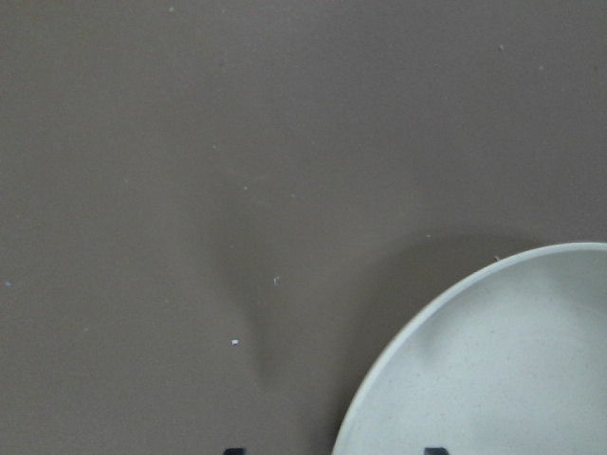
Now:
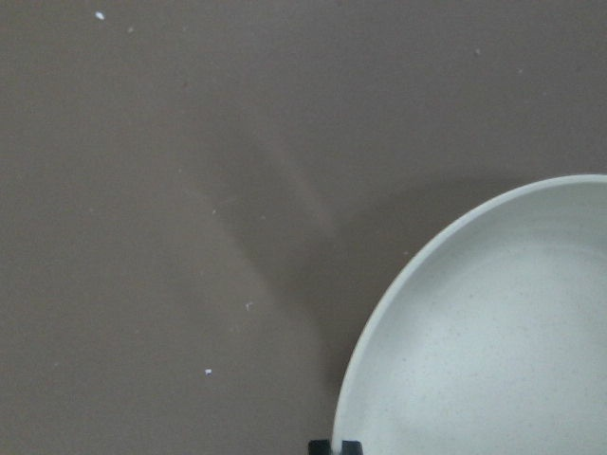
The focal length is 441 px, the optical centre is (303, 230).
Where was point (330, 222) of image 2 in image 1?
[350, 214]
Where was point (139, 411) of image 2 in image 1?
[165, 388]
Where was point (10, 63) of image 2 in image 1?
[55, 52]
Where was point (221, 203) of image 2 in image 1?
[249, 192]
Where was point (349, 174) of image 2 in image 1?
[369, 170]
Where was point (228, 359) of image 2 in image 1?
[250, 341]
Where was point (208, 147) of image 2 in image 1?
[238, 139]
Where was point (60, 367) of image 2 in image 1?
[91, 344]
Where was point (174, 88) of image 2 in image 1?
[209, 83]
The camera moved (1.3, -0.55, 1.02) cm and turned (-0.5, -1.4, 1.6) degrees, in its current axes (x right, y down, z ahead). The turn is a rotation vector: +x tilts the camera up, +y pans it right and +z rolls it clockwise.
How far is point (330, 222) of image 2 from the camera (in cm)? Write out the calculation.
In image 1: (350, 214)
Lens distortion: small
With the camera's turn undone = (350, 214) rotated by (0.5, 1.4, -1.6) degrees = (360, 209)
Disparity in x = 360 - 330 = 30 px
Pixels from centre = 360 - 303 = 57 px
Depth = (focal length × move right - pixels from centre × move ahead) / disparity = (441 × 1.3 - 57 × 1.02) / 30 = (573.3 - 58.14) / 30 = 515.16 / 30 = 17.2 cm
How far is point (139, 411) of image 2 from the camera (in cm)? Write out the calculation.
In image 1: (165, 388)
Lens distortion: small
With the camera's turn undone = (165, 388) rotated by (0.5, 1.4, -1.6) degrees = (181, 386)
Disparity in x = 181 - 139 = 42 px
Pixels from centre = 181 - 303 = -122 px
Depth = (focal length × move right - pixels from centre × move ahead) / disparity = (441 × 1.3 - (-122) × 1.02) / 42 = (573.3 - (-124.44)) / 42 = 697.74 / 42 = 16.6 cm
